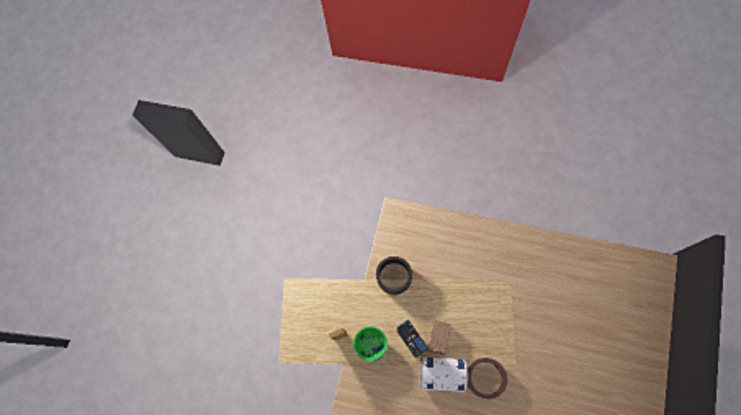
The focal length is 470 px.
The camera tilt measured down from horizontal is 69°.
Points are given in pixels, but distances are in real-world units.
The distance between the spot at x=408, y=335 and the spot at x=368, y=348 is 0.158 meters.
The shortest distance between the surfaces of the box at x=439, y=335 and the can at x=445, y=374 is 0.013 meters.
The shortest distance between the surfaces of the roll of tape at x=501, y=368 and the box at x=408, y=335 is 0.109 meters.
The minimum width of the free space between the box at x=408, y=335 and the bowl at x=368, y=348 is 0.030 meters.
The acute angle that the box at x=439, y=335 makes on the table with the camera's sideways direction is 76°.
